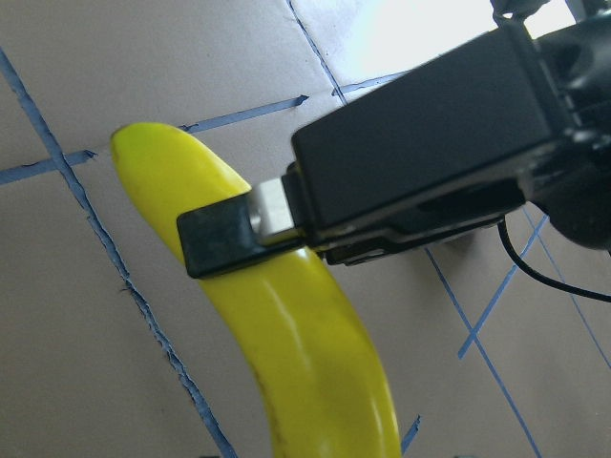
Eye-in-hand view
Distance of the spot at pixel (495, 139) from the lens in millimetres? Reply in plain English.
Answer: Maybe 98mm.
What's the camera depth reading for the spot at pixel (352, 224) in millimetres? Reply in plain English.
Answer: The spot at pixel (352, 224) sits about 112mm away.
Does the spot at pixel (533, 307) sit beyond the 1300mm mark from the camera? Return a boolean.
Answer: False
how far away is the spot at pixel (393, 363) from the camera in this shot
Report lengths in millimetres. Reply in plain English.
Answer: Looks like 508mm.
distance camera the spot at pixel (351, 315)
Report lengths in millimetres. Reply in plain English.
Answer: I'd estimate 161mm.
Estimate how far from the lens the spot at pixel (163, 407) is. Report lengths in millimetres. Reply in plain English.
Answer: That's 331mm.
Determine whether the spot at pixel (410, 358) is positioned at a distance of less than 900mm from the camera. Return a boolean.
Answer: True
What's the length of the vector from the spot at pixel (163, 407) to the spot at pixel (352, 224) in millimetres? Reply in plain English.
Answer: Straight line: 282mm.
